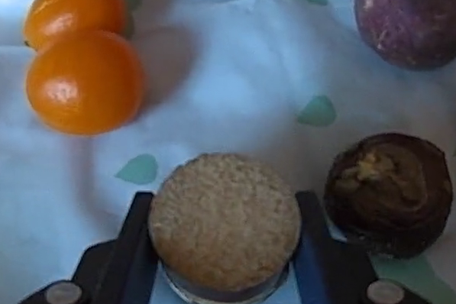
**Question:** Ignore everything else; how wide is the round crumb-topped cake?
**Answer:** about 33 mm

